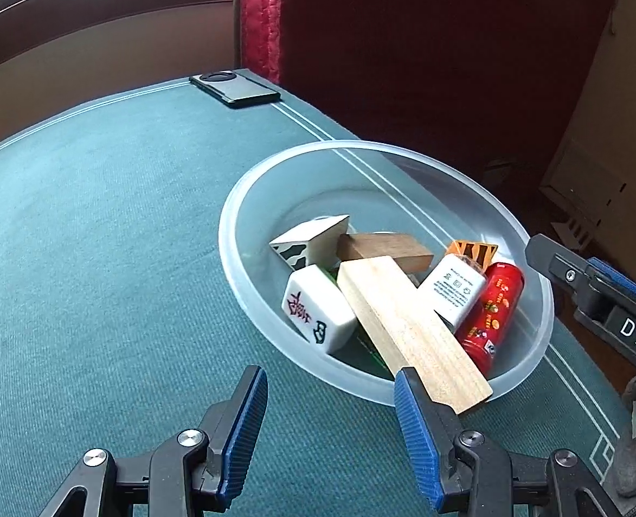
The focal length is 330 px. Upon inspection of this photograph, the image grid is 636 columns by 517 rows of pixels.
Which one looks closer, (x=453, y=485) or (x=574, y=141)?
(x=453, y=485)

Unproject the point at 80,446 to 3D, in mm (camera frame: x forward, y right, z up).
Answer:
(116, -122, -91)

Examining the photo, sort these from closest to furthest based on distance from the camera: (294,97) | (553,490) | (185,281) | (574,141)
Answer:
(553,490)
(185,281)
(294,97)
(574,141)

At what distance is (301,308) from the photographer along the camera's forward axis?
0.561ft

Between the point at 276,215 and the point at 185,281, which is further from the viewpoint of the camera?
the point at 276,215

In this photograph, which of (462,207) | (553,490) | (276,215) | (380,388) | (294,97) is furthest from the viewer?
(294,97)

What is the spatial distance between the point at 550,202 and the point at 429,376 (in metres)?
2.046

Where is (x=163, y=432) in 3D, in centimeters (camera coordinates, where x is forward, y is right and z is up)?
(13.3, -7.6, -8.2)

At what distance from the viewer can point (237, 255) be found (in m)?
0.171

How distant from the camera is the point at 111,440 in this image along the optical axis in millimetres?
124

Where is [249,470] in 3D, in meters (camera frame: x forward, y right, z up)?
(0.129, -0.032, -0.096)

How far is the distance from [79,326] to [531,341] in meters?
0.274

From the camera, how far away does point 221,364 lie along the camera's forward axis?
0.164 metres

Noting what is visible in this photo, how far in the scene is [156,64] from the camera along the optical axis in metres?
0.542

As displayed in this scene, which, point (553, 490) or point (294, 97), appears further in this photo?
point (294, 97)

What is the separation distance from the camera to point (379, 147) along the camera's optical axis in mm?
282

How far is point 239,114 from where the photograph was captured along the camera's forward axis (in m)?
0.374

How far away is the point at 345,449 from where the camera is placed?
14.2 centimetres

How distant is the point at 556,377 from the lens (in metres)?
0.182

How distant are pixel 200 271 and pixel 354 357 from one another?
0.109 meters

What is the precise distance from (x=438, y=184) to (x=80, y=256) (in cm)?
30.4

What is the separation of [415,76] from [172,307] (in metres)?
0.647

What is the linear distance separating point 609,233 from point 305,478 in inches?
79.63
